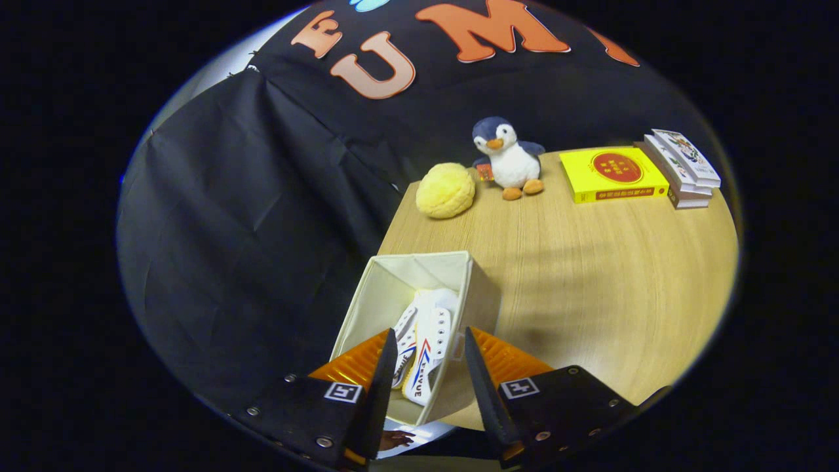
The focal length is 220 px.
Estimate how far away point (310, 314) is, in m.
0.78
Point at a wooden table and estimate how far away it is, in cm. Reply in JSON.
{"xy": [590, 275], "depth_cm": 29.2}
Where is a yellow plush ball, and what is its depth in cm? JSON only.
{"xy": [446, 190], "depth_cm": 50.4}
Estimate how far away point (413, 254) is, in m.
0.31
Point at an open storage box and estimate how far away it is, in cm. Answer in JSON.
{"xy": [482, 295], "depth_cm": 27.7}
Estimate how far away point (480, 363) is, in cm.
9.5
